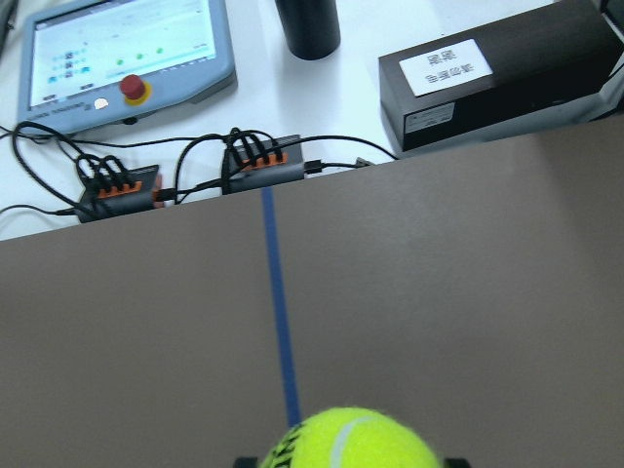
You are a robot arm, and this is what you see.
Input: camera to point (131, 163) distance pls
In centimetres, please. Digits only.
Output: 54.3
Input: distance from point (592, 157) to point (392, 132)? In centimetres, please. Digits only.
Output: 19.4
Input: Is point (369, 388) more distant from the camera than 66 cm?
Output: no
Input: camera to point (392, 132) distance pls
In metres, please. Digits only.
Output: 0.491
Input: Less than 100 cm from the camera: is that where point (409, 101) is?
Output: yes
